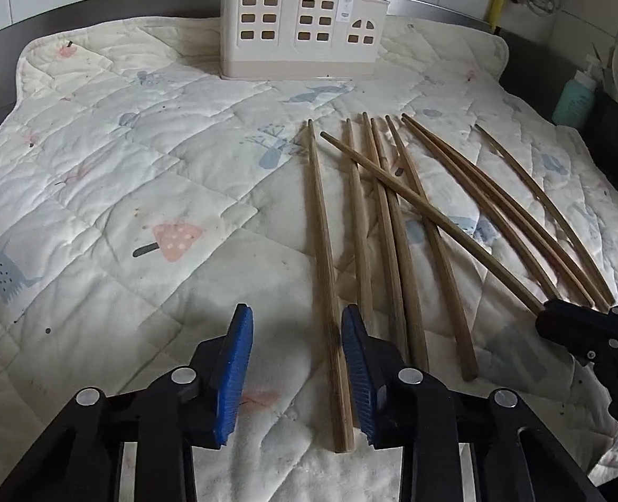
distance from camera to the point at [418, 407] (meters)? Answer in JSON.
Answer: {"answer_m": 0.069}
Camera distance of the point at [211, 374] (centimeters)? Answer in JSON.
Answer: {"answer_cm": 8.1}
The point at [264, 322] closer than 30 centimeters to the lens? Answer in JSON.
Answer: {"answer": true}
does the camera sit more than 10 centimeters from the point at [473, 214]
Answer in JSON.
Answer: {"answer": true}
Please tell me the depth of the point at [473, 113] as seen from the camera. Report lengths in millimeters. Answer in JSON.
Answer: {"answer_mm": 342}
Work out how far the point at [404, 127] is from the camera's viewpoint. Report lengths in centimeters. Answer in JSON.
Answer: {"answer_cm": 27.9}
